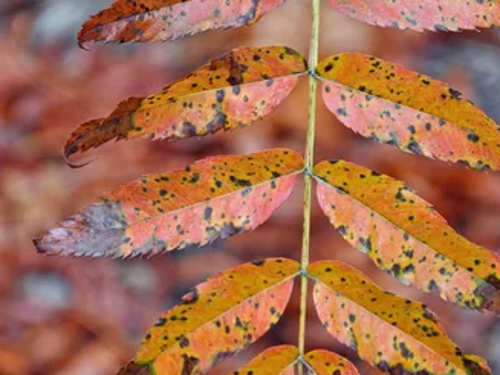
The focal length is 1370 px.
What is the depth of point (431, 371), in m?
0.34
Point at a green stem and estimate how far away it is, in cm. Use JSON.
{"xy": [312, 80], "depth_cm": 36.4}
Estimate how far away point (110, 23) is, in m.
0.33
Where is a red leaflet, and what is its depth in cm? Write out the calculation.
Position in the image: (179, 207)
Edges: (38, 250), (298, 173)
Size in pixels = √((298 - 38)² + (250 - 173)²) = 271 px
Physical size ≈ 6.8 cm
Distance from the camera = focal length · physical size / size in pixels = 1370 · 6.8 / 271 = 34.4 cm
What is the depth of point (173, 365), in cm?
33.7
